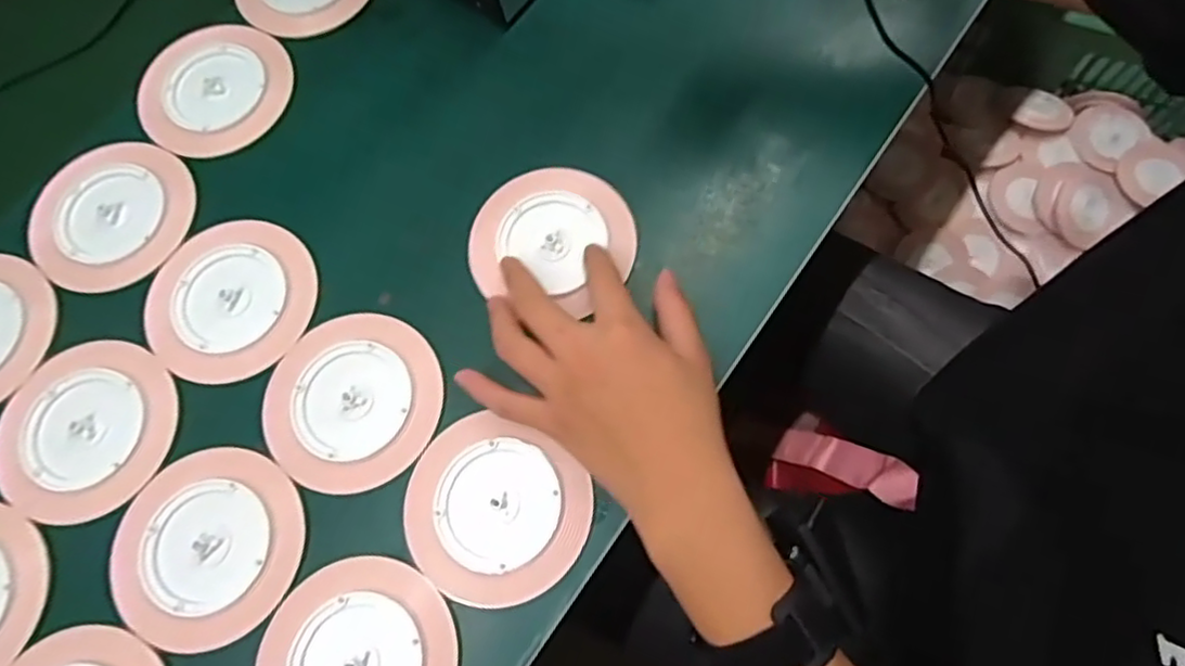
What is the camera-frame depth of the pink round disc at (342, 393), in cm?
40.3
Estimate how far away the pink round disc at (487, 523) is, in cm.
38.2
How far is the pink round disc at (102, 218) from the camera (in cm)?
44.6
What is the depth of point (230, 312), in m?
0.422
